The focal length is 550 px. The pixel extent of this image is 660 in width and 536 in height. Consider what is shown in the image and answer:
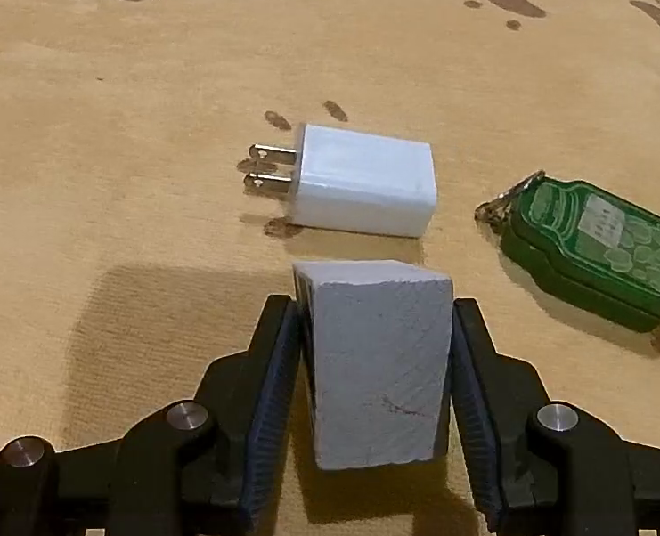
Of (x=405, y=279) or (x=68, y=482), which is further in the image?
(x=405, y=279)

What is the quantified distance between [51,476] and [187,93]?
0.167 meters

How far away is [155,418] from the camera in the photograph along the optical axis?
0.266 ft

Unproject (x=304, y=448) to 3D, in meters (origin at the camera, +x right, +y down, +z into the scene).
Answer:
(-0.007, 0.046, 0.134)

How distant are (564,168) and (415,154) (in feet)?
0.261

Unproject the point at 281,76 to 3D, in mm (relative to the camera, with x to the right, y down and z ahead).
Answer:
(-21, -79, 219)

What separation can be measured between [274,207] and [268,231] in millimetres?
10

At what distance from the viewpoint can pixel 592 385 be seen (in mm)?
153

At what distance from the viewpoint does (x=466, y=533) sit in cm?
12.5

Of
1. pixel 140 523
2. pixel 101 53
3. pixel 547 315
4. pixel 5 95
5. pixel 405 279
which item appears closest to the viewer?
pixel 140 523

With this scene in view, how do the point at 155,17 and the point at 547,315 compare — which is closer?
the point at 547,315

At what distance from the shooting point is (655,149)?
228 millimetres

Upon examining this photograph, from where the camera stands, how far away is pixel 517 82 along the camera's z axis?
0.241m

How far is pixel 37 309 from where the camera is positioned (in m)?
0.144

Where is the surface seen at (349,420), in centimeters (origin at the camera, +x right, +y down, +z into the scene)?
(0.4, 3.1, 11.0)

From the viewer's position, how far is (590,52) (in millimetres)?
272

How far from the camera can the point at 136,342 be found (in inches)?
5.67

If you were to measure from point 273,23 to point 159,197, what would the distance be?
0.118 meters

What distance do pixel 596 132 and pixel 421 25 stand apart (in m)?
0.104

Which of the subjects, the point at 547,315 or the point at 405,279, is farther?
the point at 547,315

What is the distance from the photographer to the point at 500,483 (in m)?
0.072

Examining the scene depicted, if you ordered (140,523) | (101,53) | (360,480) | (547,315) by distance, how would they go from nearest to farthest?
(140,523)
(360,480)
(547,315)
(101,53)

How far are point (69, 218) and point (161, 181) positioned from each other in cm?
3.4
